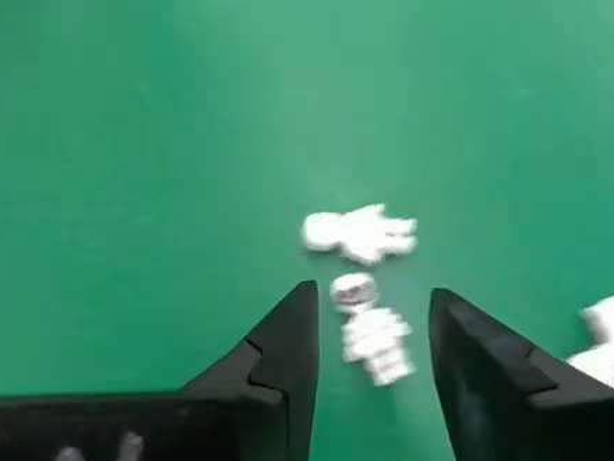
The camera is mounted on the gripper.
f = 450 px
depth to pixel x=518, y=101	0.171 m.
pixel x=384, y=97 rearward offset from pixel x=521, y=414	0.113 m.
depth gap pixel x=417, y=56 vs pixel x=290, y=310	0.089 m.
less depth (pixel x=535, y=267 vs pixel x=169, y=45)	Pixel x=535, y=267.
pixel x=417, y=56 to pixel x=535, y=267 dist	0.094 m.
